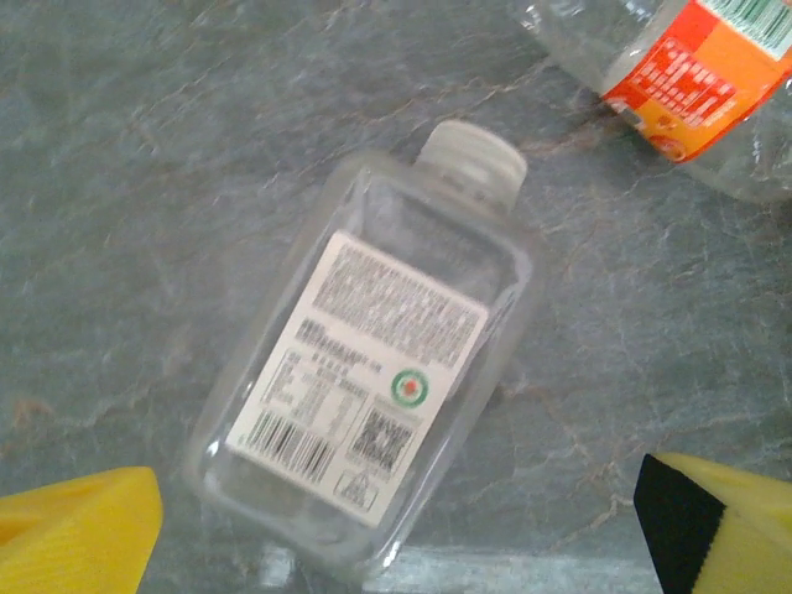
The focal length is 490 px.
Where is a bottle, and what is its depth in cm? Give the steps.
Location: (355, 386)
Edge pixels: (271, 536), (493, 134)
Size in pixels = sqrt((493 - 271)^2 + (536 - 134)^2) = 459 px
Actual size: about 16.0 cm
Distance from the camera = focal length * actual size / size in pixels = 490 * 16.0 / 459 = 17.1 cm
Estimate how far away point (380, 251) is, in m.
0.166
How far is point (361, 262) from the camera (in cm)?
16.6
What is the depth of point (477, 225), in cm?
16.9
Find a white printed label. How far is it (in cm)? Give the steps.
Location: (375, 345)
Edge pixels: (300, 485), (414, 270)
Size in pixels = sqrt((414 - 300)^2 + (485 - 270)^2) = 243 px
Actual size: about 8.4 cm
Distance from the camera = focal length * actual size / size in pixels = 490 * 8.4 / 243 = 16.9 cm
